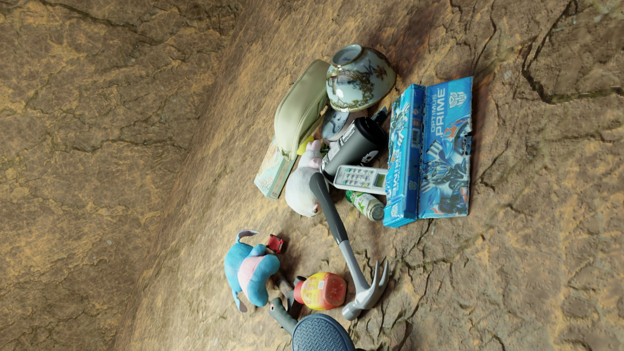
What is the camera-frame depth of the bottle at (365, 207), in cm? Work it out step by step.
Opposite edges: (347, 190), (383, 218)
Actual span parallel to the image plane ≈ 8.9 cm
Span in the image = √((383 − 347)² + (218 − 190)²) = 46 px
Focal length ≈ 450 px
Distance = focal length × actual span ÷ span in the image = 450 × 8.9 ÷ 46 = 87.1 cm
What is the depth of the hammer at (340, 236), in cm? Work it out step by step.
Opposite edges: (315, 170), (354, 319)
Actual span parallel to the image plane ≈ 29.7 cm
Span in the image = √((354 − 315)² + (319 − 170)²) = 154 px
Distance = focal length × actual span ÷ span in the image = 450 × 29.7 ÷ 154 = 86.8 cm
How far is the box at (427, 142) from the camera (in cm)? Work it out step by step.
Opposite edges: (432, 85), (426, 218)
Actual span parallel to the image plane ≈ 22.4 cm
Span in the image = √((432 − 426)² + (218 − 85)²) = 133 px
Distance = focal length × actual span ÷ span in the image = 450 × 22.4 ÷ 133 = 75.8 cm
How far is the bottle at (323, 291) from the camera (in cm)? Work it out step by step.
Opposite edges: (293, 291), (346, 291)
Actual span parallel to the image plane ≈ 10.7 cm
Span in the image = 346 − 293 = 53 px
Distance = focal length × actual span ÷ span in the image = 450 × 10.7 ÷ 53 = 90.8 cm
